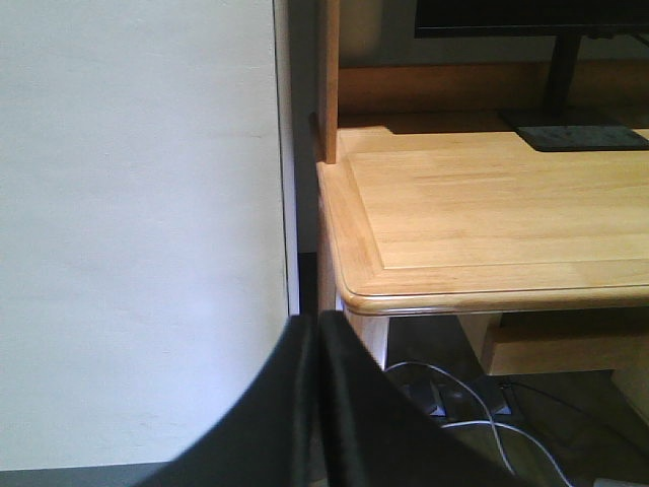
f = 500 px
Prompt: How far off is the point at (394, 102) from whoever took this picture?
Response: Its depth is about 89.0 cm.

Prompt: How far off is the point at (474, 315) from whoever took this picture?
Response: Its depth is about 51.7 cm.

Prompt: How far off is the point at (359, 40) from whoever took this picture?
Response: Its depth is about 85.8 cm.

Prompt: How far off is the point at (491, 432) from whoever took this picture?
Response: Its depth is about 119.4 cm.

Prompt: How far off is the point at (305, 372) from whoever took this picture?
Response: Its depth is about 9.0 cm.

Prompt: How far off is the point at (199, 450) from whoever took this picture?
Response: Its depth is about 6.5 cm.

